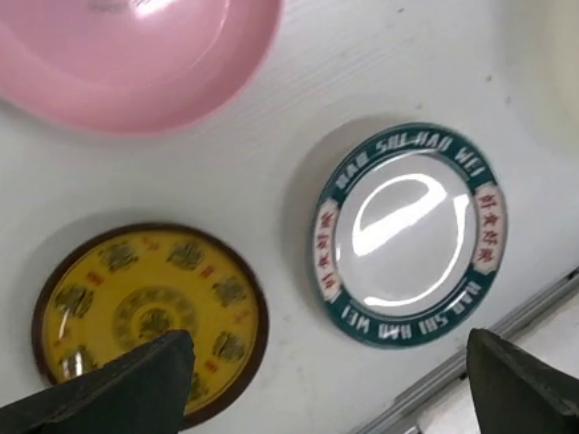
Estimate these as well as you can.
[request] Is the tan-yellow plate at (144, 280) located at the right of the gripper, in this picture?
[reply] no
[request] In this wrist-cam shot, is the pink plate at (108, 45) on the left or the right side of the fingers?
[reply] left
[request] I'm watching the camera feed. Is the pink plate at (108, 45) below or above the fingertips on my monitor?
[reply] above
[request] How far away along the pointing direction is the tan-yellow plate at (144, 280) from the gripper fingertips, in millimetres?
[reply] around 139 mm
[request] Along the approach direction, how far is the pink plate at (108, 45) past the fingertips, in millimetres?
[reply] around 222 mm
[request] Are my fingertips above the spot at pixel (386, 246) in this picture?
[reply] no
